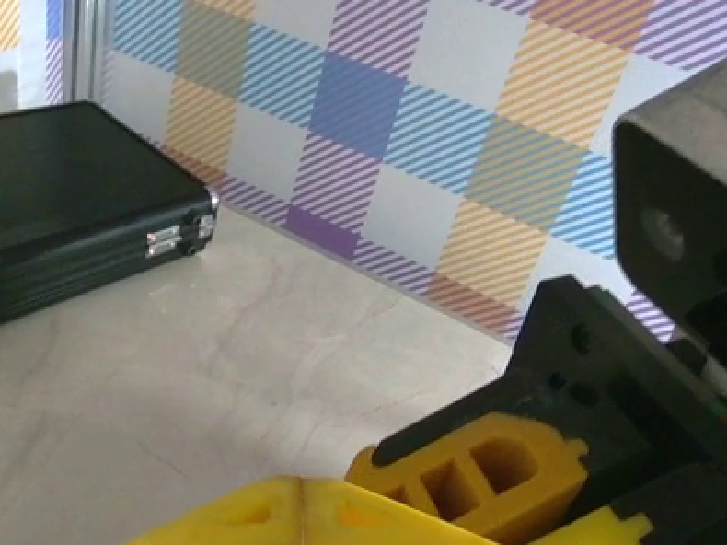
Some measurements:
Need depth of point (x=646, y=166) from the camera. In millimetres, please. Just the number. 117
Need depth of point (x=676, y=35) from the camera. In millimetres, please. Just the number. 581
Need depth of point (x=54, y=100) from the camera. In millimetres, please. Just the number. 820
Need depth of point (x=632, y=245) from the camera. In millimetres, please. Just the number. 136
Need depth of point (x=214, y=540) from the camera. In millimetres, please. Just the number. 74
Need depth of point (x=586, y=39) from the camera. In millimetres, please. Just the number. 608
